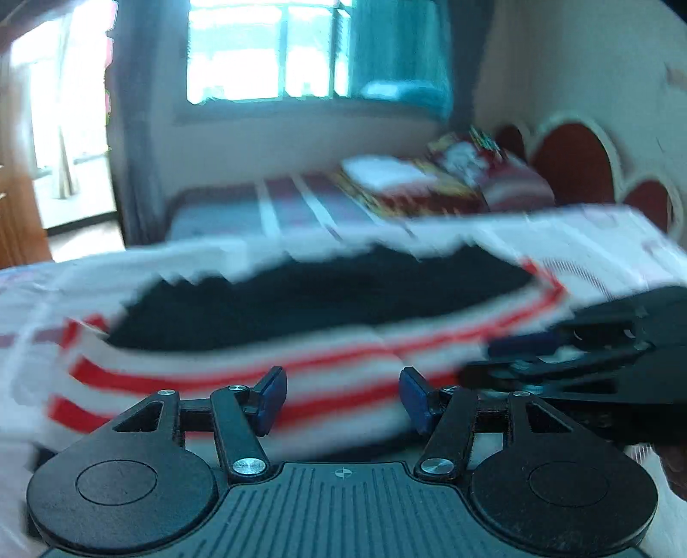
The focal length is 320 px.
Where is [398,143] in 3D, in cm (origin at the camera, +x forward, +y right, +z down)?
(176.4, 32.8, -94.1)

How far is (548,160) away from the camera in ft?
4.692

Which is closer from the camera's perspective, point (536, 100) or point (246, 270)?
point (246, 270)

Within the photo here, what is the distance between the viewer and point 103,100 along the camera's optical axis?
100.9 centimetres

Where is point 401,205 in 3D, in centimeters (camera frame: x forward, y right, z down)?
(118.8, 21.9, -35.9)

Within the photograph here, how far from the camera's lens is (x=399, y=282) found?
28.4cm

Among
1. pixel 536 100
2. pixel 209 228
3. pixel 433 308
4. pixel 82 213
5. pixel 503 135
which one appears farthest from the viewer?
pixel 82 213

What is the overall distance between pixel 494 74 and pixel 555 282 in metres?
2.066

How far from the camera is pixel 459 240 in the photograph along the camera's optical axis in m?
0.373

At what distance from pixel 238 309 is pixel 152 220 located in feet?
4.914

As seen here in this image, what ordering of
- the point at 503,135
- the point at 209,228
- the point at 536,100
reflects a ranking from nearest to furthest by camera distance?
the point at 209,228 < the point at 536,100 < the point at 503,135

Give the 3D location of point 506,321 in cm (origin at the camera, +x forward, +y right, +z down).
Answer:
(25.6, 14.3, 2.0)

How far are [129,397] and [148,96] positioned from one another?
1630mm

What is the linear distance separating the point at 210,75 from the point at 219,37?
23.1 cm

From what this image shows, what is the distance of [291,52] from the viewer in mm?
1370

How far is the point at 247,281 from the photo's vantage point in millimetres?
260

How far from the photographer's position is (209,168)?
1479 mm

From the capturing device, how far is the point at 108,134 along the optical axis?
43.35 inches

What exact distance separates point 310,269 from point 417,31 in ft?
6.906

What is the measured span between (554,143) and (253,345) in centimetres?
190.7

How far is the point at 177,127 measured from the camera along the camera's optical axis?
130.3cm

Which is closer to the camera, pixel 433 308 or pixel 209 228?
pixel 433 308

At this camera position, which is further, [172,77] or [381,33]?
[381,33]
